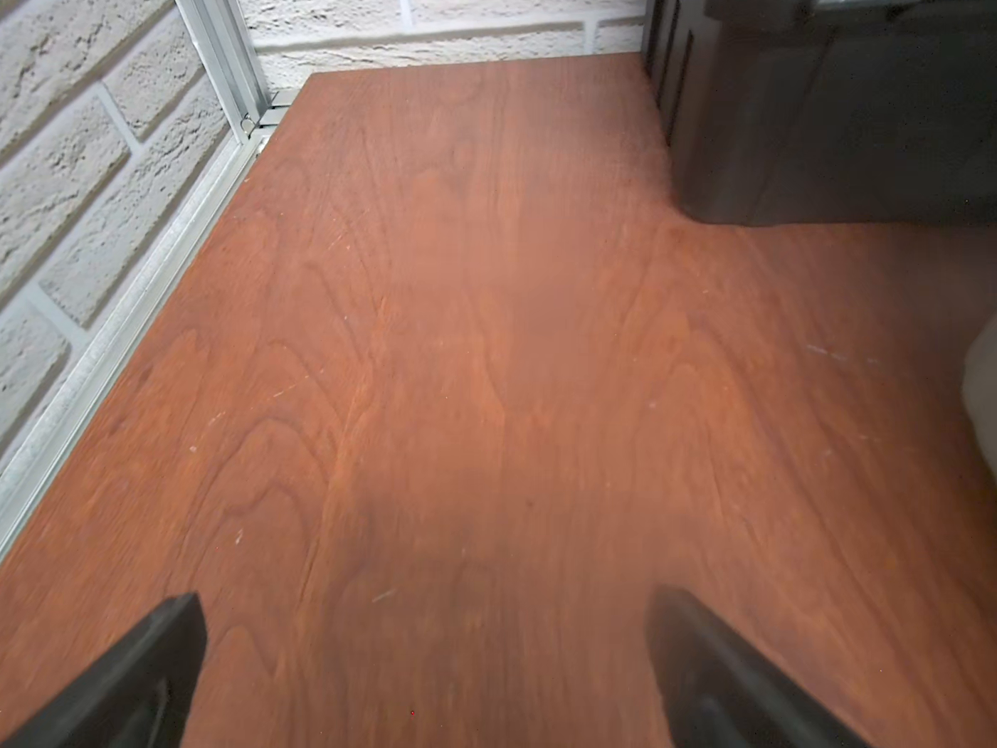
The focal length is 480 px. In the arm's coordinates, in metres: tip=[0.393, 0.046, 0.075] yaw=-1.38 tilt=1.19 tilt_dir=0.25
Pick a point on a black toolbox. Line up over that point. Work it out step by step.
Black toolbox: at (883, 47)
Going straight down, the gripper lands at: (462, 667)
Error right in the picture: about 0.156 m
Error up in the picture: about 0.149 m
Picture right, in the arm's axes = (cos(yaw), sin(yaw)) = (cos(-1.38), sin(-1.38)) = (0.190, -0.982)
Picture up, in the arm's axes = (-sin(yaw), cos(yaw)) = (0.982, 0.190)
Move = error right * picture right + error up * picture up = 0.156 * (0.190, -0.982) + 0.149 * (0.982, 0.190) = (0.176, -0.125) m
New position = tip + move = (0.393, 0.046) + (0.176, -0.125) = (0.569, -0.079) m
Length of the move = sqrt(0.176^2 + (-0.125)^2) = 0.216 m
Lined up to begin with (within 0.02 m)? 0.216 >= 0.02, so no
